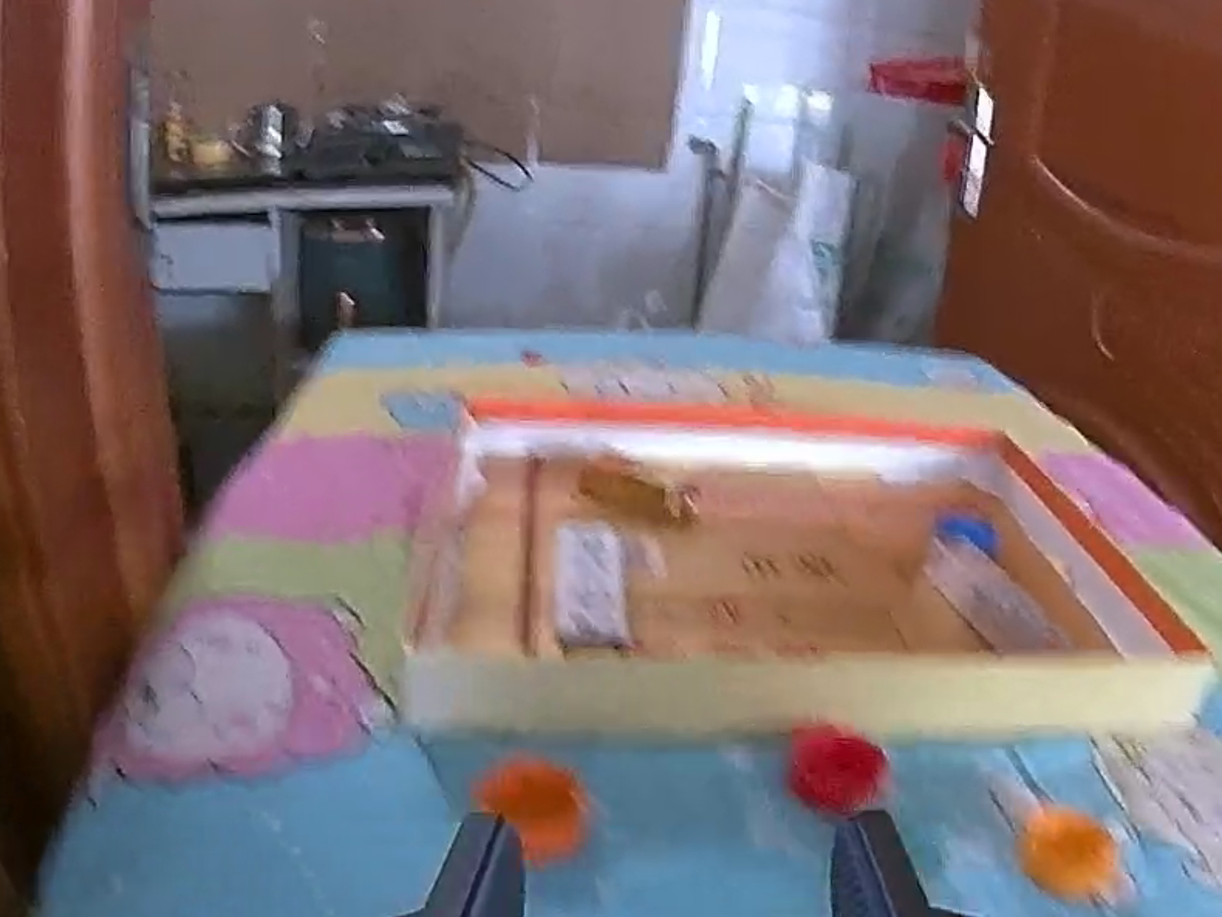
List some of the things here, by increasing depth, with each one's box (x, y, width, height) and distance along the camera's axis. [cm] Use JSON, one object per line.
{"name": "orange round object", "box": [1018, 804, 103, 96], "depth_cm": 26.3}
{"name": "orange round object", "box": [472, 755, 117, 109], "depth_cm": 26.7}
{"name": "red round object", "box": [786, 724, 103, 92], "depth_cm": 29.2}
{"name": "white rectangular object", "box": [552, 523, 79, 128], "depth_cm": 36.1}
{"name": "clear plastic bottle", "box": [922, 513, 147, 141], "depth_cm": 39.3}
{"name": "yellow plastic object", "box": [577, 456, 119, 71], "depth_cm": 44.3}
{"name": "white plastic bag", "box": [696, 161, 158, 184], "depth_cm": 161.6}

